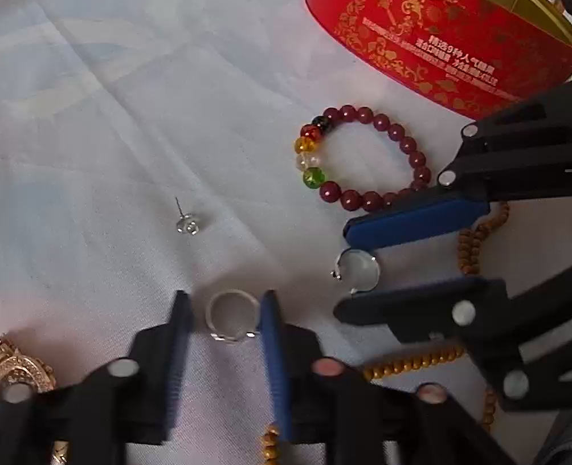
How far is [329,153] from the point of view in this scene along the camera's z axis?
0.172 meters

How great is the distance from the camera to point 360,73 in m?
0.213

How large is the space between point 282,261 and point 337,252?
0.024 meters

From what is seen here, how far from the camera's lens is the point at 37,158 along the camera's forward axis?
143 mm

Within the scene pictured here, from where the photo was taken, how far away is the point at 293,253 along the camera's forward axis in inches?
5.65

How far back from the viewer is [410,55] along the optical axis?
0.639ft

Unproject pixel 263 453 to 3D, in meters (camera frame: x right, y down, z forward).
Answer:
(-0.005, 0.078, 0.105)

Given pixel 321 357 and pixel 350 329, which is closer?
pixel 321 357

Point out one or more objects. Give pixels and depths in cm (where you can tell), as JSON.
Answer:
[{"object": "gold watch", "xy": [16, 369], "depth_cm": 9.3}, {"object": "stud earring", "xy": [187, 224], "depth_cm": 14.1}, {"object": "open red tin", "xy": [427, 30], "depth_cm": 17.5}, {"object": "plain silver band ring", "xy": [231, 316]}]

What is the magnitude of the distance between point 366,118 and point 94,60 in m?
0.175

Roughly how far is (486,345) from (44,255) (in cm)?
16.4

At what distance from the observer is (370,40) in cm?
20.5

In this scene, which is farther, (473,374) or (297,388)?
(473,374)

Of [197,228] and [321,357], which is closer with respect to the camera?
[321,357]

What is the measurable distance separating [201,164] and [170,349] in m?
0.096

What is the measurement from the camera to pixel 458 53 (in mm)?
177

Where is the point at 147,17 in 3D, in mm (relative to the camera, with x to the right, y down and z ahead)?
(-99, -164, 214)

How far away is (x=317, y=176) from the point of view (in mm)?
158
